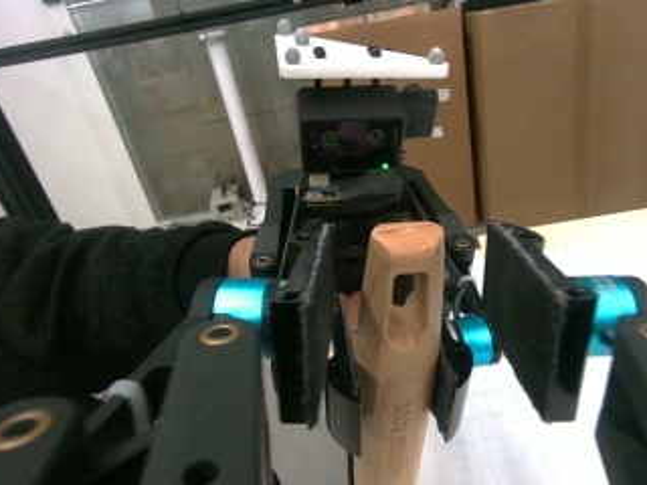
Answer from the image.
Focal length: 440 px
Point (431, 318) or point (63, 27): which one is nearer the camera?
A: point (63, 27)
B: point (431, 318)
B
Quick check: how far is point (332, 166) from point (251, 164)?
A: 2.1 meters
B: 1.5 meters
A
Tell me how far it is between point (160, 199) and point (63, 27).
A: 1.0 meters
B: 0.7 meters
A
